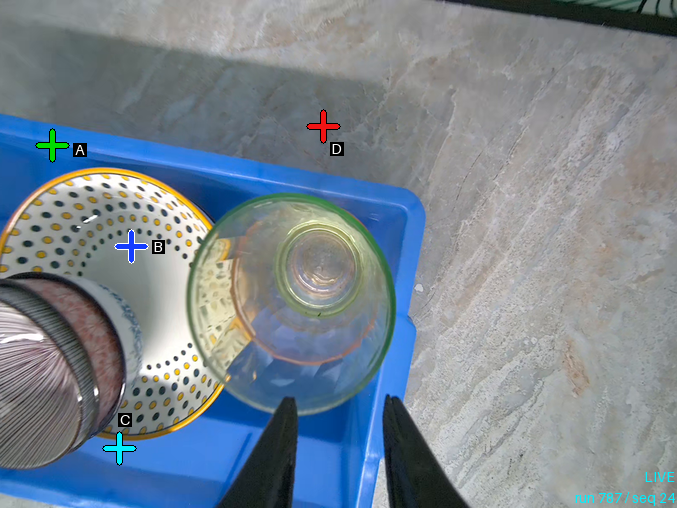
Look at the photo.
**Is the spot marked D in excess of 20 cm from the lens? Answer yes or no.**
yes

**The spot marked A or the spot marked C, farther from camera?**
spot marked C

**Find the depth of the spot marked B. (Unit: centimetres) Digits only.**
24.5

